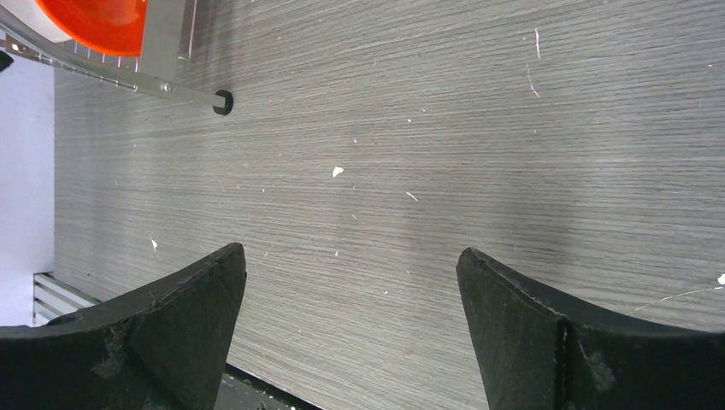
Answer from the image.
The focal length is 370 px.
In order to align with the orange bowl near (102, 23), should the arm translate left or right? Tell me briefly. It's left for the orange bowl.
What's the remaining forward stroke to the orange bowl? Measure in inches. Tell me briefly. Around 9.1 in forward.
